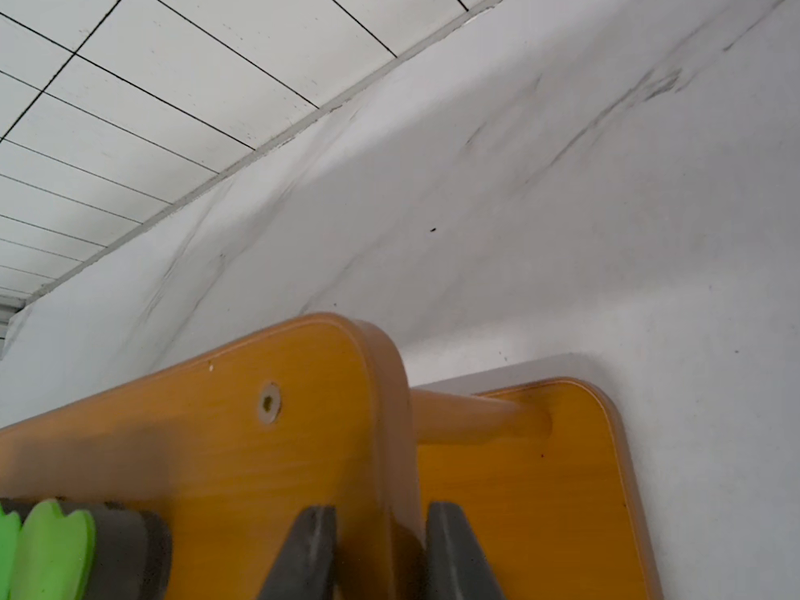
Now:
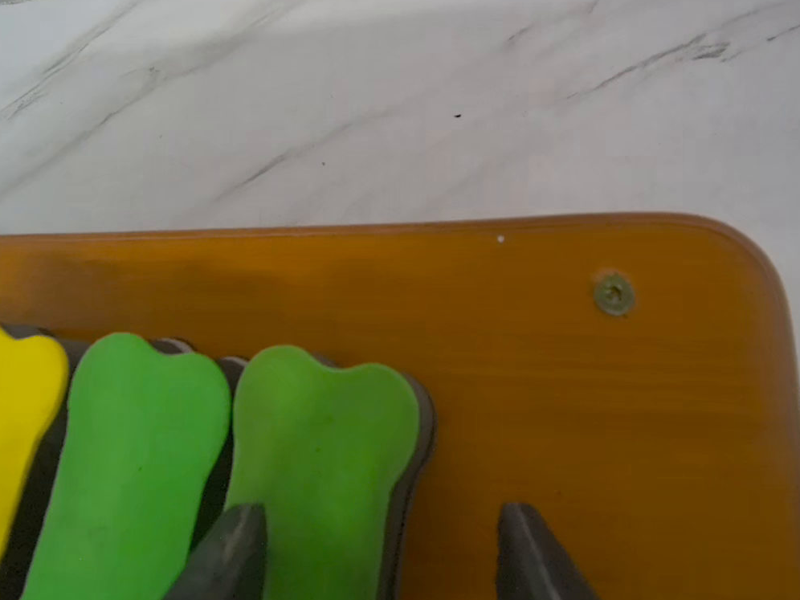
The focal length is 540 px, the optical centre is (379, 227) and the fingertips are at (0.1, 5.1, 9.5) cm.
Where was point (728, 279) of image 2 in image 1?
[334, 371]
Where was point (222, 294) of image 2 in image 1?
[82, 454]
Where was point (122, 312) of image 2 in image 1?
[43, 477]
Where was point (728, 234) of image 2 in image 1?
[340, 326]
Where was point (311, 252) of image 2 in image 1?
[119, 408]
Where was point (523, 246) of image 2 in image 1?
[223, 372]
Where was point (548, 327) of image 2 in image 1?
[233, 453]
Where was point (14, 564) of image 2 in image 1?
out of view
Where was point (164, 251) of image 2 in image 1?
[63, 425]
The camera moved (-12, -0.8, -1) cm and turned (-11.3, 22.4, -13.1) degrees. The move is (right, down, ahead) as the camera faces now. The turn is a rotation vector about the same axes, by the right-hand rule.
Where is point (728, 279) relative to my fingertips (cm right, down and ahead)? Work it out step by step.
Match in image 1: (334, 371)
Lens distortion: small
With the camera's turn undone = (334, 371) rotated by (11.3, -22.4, 13.1) degrees = (85, 231)
Parallax in x = 85 - 728 = -643 px
Pixels from centre = 85 - 379 = -294 px
Depth = (focal length * move right - pixels from centre * move ahead) / parallax = (540 * (-12) - (-294) * (-1)) / (-643) = (-6480 - 294) / (-643) = -6774 / (-643) = 10.5 cm
Right of the camera = (x - centre x) * depth / focal length = (728 - 379) * 10.5 / 540 = 6.8 cm
Down from the camera = (y - centre y) * depth / focal length = (279 - 227) * 10.5 / 540 = 1.0 cm
From the fingertips = (right, down, depth) - fingertips = (6.8, 1.0, 10.5) - (0.1, 5.1, 9.5) = (6.7, -4.1, 1.0) cm
Would closing now pinch that exact spot? no
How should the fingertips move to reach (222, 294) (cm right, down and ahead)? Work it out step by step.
Match in image 1: (82, 454)
Lens distortion: small
With the camera's turn undone = (82, 454) rotated by (11.3, -22.4, 13.1) degrees = (-311, 276)
Parallax in x = -311 - 222 = -533 px
Pixels from centre = -311 - 379 = -690 px
Depth = (focal length * move right - pixels from centre * move ahead) / parallax = (540 * (-12) - (-690) * (-1)) / (-533) = (-6480 - 690) / (-533) = -7170 / (-533) = 13.5 cm
Right of the camera = (x - centre x) * depth / focal length = (222 - 379) * 13.5 / 540 = -3.9 cm
Down from the camera = (y - centre y) * depth / focal length = (294 - 227) * 13.5 / 540 = 1.7 cm
From the fingertips = (right, down, depth) - fingertips = (-3.9, 1.7, 13.5) - (0.1, 5.1, 9.5) = (-4.0, -3.4, 4.0) cm
Would closing now pinch that exact spot? no
